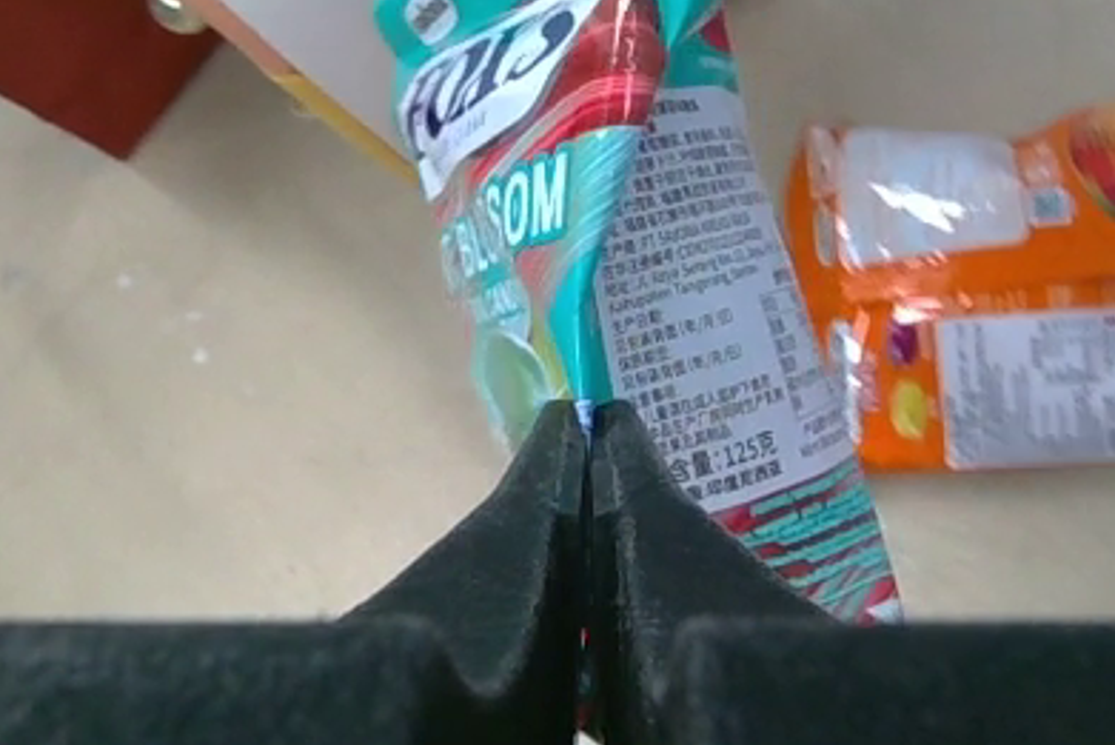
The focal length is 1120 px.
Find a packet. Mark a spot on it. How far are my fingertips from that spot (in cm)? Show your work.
Where the fingertips would meet: at (588, 420), depth ≈ 15.0 cm
Packet: at (1056, 298), depth ≈ 35.8 cm
Ahead = object depth − fingertip depth = 35.8 − 15.0 = 20.8 cm
Right of the fingertips ≈ 14.8 cm
Down from the fingertips ≈ -1.7 cm
Total distance = √(ahead² + right² + down²) = √(20.8² + 14.8² + (-1.7)²) = 25.6 cm
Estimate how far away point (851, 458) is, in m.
0.172
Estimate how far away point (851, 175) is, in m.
0.402
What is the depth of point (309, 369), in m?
0.508
